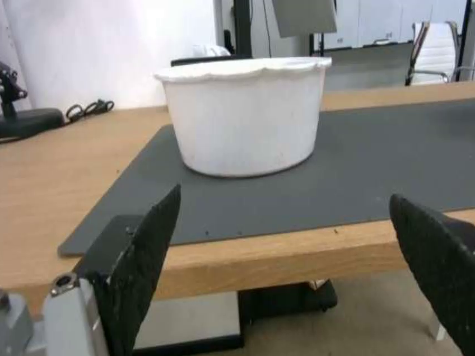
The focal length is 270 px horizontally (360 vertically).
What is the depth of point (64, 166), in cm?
42.0
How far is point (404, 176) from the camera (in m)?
0.313
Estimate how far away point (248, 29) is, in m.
0.907
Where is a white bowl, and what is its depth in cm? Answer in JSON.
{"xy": [245, 115], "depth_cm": 29.7}
